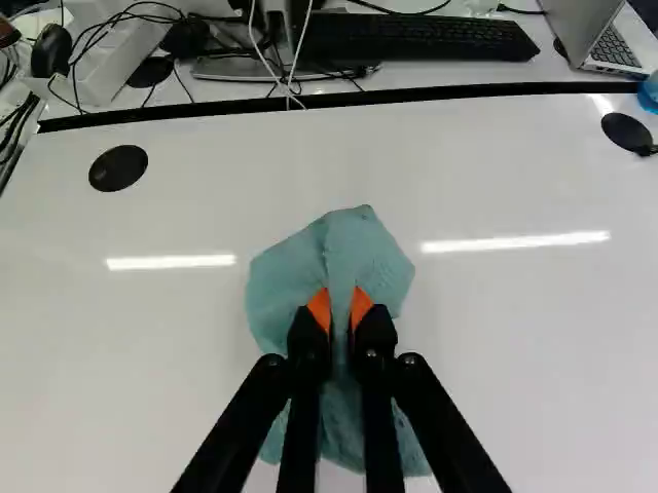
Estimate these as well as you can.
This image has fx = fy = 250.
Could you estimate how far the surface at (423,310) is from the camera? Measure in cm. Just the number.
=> 28.1
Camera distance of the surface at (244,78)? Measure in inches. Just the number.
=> 16.5
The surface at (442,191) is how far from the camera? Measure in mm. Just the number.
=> 345
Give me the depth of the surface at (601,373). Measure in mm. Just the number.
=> 253
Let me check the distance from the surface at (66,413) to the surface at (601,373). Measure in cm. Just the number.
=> 55.8
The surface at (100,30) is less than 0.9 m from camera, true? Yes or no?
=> Yes
